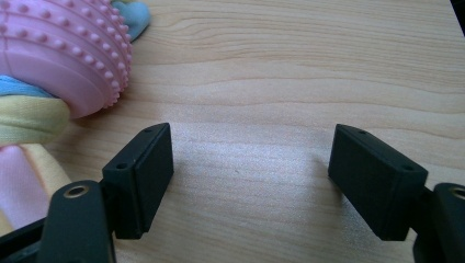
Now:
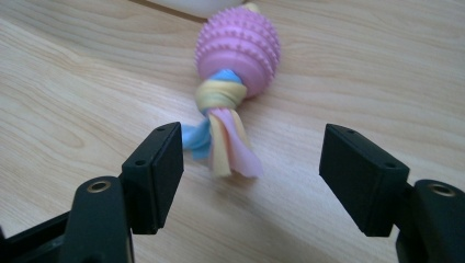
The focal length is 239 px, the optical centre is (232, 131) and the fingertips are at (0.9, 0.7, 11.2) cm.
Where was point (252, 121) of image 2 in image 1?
[114, 145]
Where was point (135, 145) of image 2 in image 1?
out of view
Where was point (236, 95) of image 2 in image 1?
[37, 118]
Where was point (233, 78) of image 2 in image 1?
[13, 89]
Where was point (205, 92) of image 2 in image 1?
out of view
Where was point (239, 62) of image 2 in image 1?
[17, 59]
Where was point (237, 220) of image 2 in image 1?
out of view
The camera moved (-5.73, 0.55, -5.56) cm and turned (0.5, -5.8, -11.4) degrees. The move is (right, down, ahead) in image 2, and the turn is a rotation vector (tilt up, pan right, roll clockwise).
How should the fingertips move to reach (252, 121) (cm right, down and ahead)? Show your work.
In image 1: (114, 145)
Lens distortion: small
Corrected for the turn = (114, 145) rotated by (-0.5, 5.8, 11.4) degrees = (142, 126)
Parallax in x = 142 - 252 = -110 px
Pixels from centre = 142 - 232 = -90 px
Depth = (focal length × move right - pixels from centre × move ahead) / parallax = (239 × (-5.73) - (-90) × (-5.56)) / (-110) = (-1369.47 - 500.4) / (-110) = -1869.87 / (-110) = 17.0 cm
Right of the camera = (x - centre x) × depth / focal length = (252 - 232) × 17.0 / 239 = 1.4 cm
Down from the camera = (y - centre y) × depth / focal length = (121 - 131) × 17.0 / 239 = -0.7 cm
Offset = (right, down, depth) - fingertips = (1.4, -0.7, 17.0) - (0.9, 0.7, 11.2) = (0.5, -1.4, 5.8) cm
If I closed now, would that point be between the fingertips? no
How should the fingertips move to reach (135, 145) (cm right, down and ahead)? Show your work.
In image 1: out of view, so can't triangulate
Estimated depth ≈ 16.0 cm
Right of the camera = (x - centre x) × depth / focal length = (135 - 232) × 16.0 / 239 = -6.5 cm
Down from the camera = (y - centre y) × depth / focal length = (145 - 131) × 16.0 / 239 = 0.9 cm
Offset = (right, down, depth) - fingertips = (-6.5, 0.9, 16.0) - (0.9, 0.7, 11.2) = (-7.4, 0.2, 4.8) cm
If I closed now, would that point be between the fingertips? no
